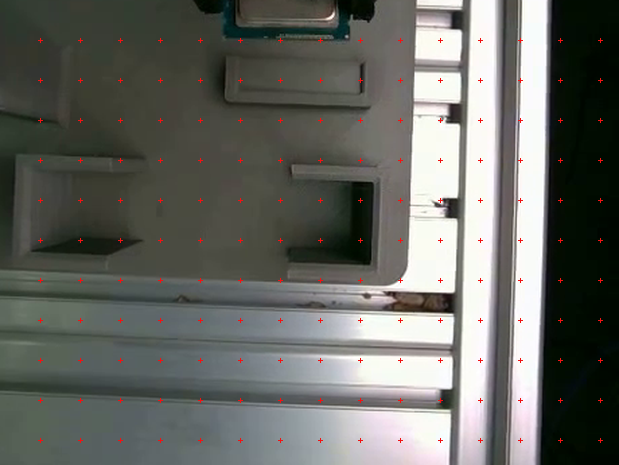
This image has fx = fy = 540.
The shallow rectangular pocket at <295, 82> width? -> About 1.9 cm
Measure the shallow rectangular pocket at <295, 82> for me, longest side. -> About 5.4 cm
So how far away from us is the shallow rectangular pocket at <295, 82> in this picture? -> About 20.9 cm
